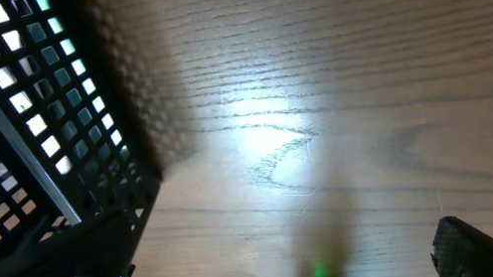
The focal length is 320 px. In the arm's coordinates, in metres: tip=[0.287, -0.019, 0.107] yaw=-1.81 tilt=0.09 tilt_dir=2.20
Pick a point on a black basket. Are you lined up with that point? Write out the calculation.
Black basket: pixel (52, 130)
Where the gripper would land: (292, 82)
Gap right in the picture ≈ -0.115 m
Gap up in the picture ≈ -0.003 m
Picture right, in the arm's axes = (cos(yaw), sin(yaw)) = (cos(-1.81), sin(-1.81)) = (-0.237, -0.972)
Picture up, in the arm's axes = (-sin(yaw), cos(yaw)) = (0.972, -0.237)
Move = gap right × picture right + gap up × picture up = -0.115 × (-0.237, -0.972) + (-0.003) × (0.972, -0.237) = (0.024, 0.112) m
Goal = tip + move = (0.287, -0.019) + (0.024, 0.112) = (0.311, 0.093) m
Length of the move = √(0.024² + 0.112²) = 0.115 m
Lined up (within 0.02 m)? 0.115 ≥ 0.02, so no
